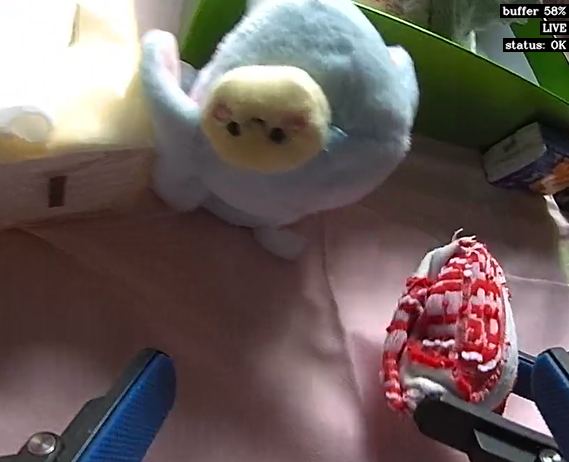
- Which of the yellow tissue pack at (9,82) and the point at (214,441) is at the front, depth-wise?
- The yellow tissue pack at (9,82)
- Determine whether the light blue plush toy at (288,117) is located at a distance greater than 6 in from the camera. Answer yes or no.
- No
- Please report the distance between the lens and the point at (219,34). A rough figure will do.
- About 7 in
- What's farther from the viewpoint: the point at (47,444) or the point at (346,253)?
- The point at (346,253)
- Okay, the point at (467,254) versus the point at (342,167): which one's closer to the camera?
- The point at (342,167)
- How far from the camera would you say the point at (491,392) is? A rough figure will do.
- About 5 in
